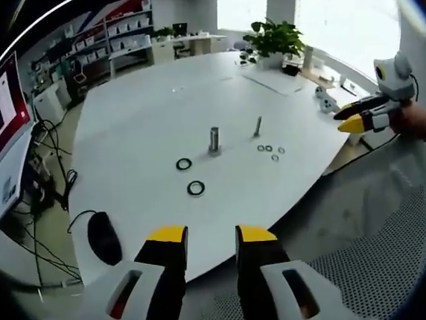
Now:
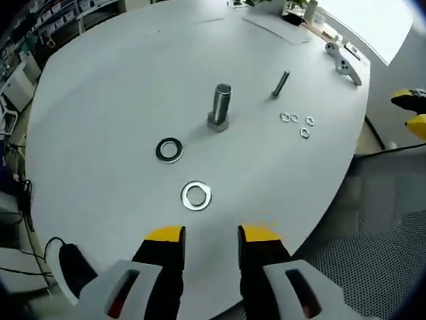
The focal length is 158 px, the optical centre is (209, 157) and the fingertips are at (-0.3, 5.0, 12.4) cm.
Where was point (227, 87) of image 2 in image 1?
[216, 128]
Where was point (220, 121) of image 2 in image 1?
[215, 150]
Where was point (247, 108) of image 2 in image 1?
[236, 142]
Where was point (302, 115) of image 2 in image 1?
[276, 146]
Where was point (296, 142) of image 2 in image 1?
[268, 164]
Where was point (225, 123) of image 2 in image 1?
[218, 151]
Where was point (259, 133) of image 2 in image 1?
[241, 157]
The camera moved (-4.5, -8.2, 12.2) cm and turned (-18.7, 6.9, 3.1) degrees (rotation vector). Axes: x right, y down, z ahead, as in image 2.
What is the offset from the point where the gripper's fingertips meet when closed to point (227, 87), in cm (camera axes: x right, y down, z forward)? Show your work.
In image 1: (216, 128)
Lens distortion: small
With the camera's turn undone = (216, 128) rotated by (18.7, -6.9, -3.1) degrees = (193, 69)
Shift in x = 193 − 227 = -34 px
Pixels from centre = 193 − 209 = -16 px
Depth = (focal length × move right − pixels from centre × move ahead) ÷ shift = (158 × (-4.5) − (-16) × 12.2) ÷ (-34) = (-711 − (-195.2)) ÷ (-34) = -515.8 ÷ (-34) = 15.2 cm
Right of the camera ≈ 1.9 cm
Down from the camera ≈ -7.2 cm
From the fingertips = (right, down, depth) − fingertips = (1.9, -7.2, 15.2) − (-0.3, 5.0, 12.4) = (2.2, -12.2, 2.8) cm
Between the fingers? no
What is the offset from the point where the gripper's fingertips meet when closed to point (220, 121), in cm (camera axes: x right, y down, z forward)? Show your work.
In image 1: (215, 150)
Lens distortion: small
With the camera's turn undone = (215, 150) rotated by (18.7, -6.9, -3.1) degrees = (194, 96)
Shift in x = 194 − 220 = -26 px
Pixels from centre = 194 − 209 = -15 px
Depth = (focal length × move right − pixels from centre × move ahead) ÷ shift = (158 × (-4.5) − (-15) × 12.2) ÷ (-26) = (-711 − (-183)) ÷ (-26) = -528 ÷ (-26) = 20.3 cm
Right of the camera = (x − centre x) × depth ÷ focal length = (220 − 209) × 20.3 ÷ 158 = 1.4 cm
Down from the camera = (y − centre y) × depth ÷ focal length = (121 − 157) × 20.3 ÷ 158 = -4.6 cm
From the fingertips = (right, down, depth) − fingertips = (1.4, -4.6, 20.3) − (-0.3, 5.0, 12.4) = (1.7, -9.6, 7.9) cm
Between the fingers? no
